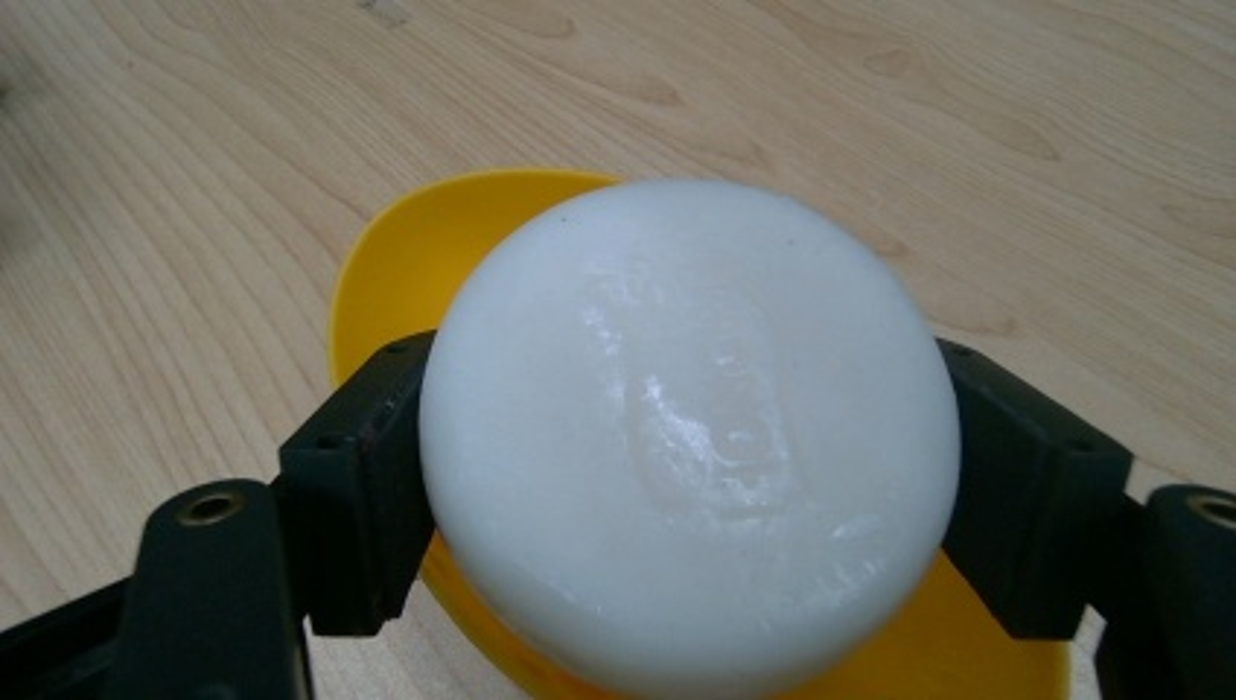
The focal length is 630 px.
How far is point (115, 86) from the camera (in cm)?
22.3
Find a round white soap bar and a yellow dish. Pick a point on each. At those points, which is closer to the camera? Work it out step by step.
Round white soap bar: at (689, 409), depth ≈ 7.1 cm
Yellow dish: at (424, 269), depth ≈ 10.8 cm
Depths: 7.1 < 10.8
Answer: round white soap bar
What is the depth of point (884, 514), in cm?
6.8
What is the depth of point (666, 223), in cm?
8.1
